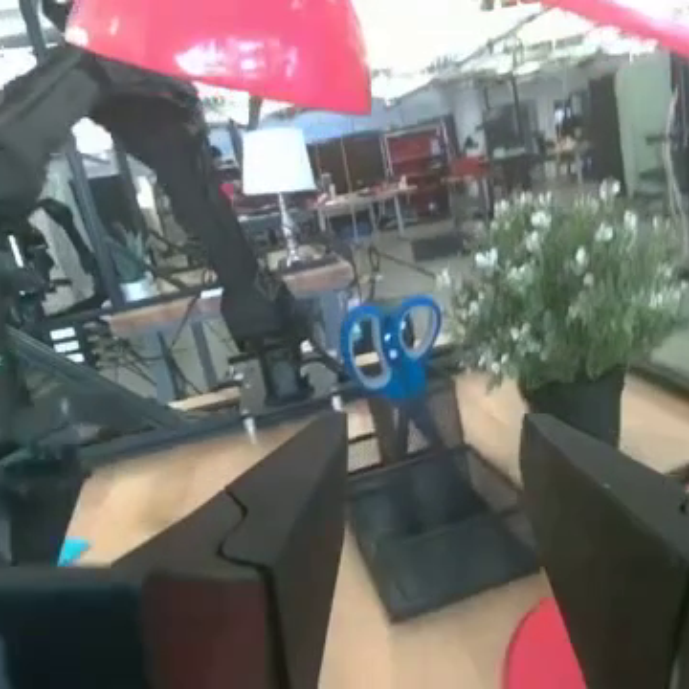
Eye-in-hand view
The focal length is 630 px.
Q1. Quick sanity check: is the blue-handled scissors seen at x=400, y=379 closer than 20 centimetres to the end effector tips?
A: Yes
B: No
A1. B: No

